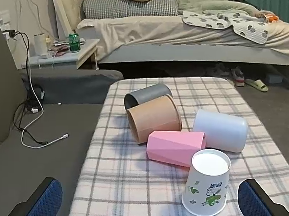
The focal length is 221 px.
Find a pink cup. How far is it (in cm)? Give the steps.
Location: (175, 148)
Edges: (175, 165), (176, 131)
Span in pixels = sqrt((176 - 175)^2 + (165 - 131)^2) = 34 px
True span ≈ 5.9 cm
Depth = focal length * true span / span in pixels = 221 * 5.9 / 34 = 38.4 cm
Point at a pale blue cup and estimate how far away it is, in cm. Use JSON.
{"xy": [222, 132], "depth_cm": 38.8}
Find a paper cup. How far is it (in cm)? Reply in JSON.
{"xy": [206, 184], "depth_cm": 27.0}
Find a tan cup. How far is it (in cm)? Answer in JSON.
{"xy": [154, 117], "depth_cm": 41.6}
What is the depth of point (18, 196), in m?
0.56
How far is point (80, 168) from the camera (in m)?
0.67
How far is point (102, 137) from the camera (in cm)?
47.1
